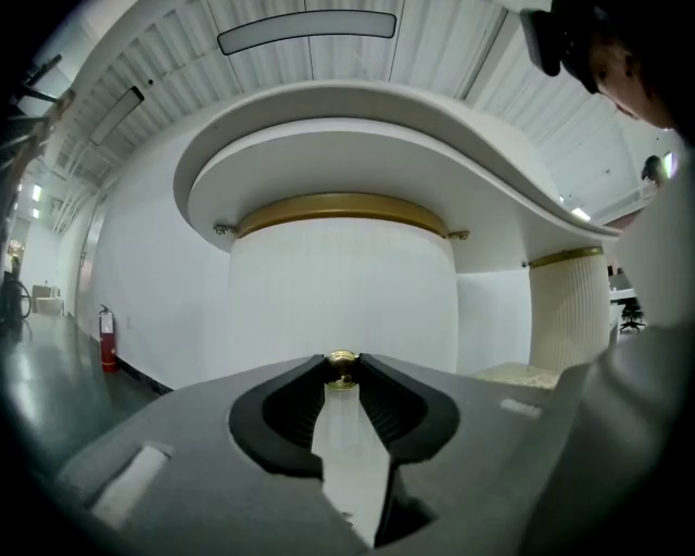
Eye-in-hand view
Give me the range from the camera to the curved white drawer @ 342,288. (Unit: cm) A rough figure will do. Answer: It's roughly 12 cm from the lens.
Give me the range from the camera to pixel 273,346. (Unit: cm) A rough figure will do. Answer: It's roughly 12 cm from the lens.
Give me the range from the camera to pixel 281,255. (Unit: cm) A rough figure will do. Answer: It's roughly 13 cm from the lens.
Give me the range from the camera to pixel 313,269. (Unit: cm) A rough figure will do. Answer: It's roughly 12 cm from the lens.
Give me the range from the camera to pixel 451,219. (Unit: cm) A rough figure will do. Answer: It's roughly 18 cm from the lens.
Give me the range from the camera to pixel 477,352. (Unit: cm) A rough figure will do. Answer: It's roughly 62 cm from the lens.
